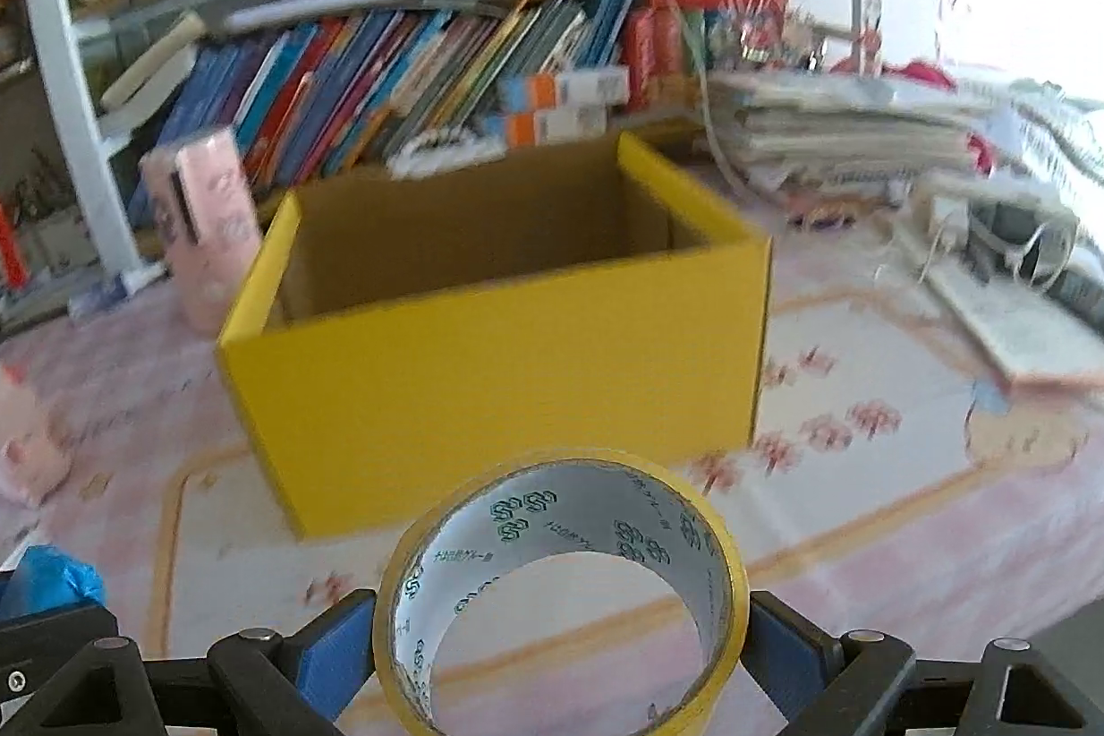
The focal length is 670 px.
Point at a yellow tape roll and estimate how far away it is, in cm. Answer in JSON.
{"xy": [555, 503], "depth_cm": 15.7}
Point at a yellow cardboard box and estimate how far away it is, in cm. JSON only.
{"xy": [411, 338], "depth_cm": 26.1}
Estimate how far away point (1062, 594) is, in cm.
25.2
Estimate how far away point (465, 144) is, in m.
0.66
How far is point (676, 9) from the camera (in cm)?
71.5
